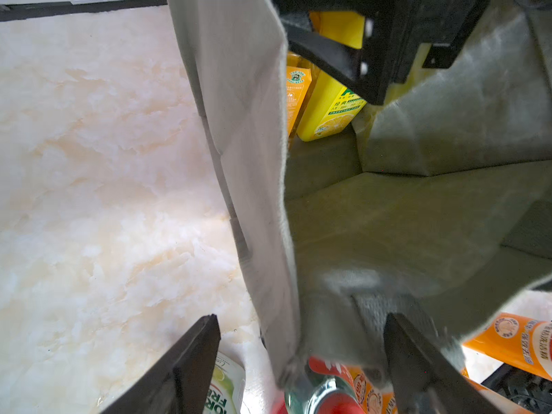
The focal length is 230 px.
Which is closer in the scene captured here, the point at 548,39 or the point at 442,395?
the point at 442,395

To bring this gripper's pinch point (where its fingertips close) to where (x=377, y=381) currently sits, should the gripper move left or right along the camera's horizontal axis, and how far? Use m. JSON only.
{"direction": "right", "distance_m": 0.032}

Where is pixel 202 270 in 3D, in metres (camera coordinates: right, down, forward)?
(-0.092, 0.076, 0.314)

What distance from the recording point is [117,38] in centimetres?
35.3

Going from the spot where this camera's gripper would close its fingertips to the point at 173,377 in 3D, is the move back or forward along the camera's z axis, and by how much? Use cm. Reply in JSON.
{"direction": "back", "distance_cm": 2.7}

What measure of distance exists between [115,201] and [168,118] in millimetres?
125

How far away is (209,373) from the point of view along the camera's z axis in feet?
0.307

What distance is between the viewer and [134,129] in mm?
333

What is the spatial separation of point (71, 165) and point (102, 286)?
0.478 feet

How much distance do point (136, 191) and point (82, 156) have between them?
0.075m

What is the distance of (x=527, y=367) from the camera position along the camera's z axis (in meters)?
0.225

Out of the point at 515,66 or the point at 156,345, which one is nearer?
the point at 515,66

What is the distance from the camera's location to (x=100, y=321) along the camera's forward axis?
291mm

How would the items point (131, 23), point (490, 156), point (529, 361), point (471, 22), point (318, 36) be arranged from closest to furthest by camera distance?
point (471, 22)
point (318, 36)
point (490, 156)
point (529, 361)
point (131, 23)

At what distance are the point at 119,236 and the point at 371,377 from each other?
31.5 cm

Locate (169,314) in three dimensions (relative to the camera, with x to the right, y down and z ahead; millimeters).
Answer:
(-127, 121, 300)

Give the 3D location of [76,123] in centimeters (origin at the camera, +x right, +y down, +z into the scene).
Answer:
(-25.5, -10.2, 32.5)

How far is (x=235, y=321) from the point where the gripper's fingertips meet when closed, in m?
0.238

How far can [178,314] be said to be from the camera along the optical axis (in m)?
0.301

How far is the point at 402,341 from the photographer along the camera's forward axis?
0.079 metres

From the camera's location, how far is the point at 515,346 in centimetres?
23.1

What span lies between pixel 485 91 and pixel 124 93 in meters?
0.419

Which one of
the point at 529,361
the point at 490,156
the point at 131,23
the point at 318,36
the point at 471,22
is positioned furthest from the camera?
the point at 131,23

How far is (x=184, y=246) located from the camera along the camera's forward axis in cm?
31.6

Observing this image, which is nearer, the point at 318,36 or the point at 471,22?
the point at 471,22

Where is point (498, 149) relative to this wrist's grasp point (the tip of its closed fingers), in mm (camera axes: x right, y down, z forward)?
(173, -91, 74)

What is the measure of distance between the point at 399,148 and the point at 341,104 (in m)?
0.086
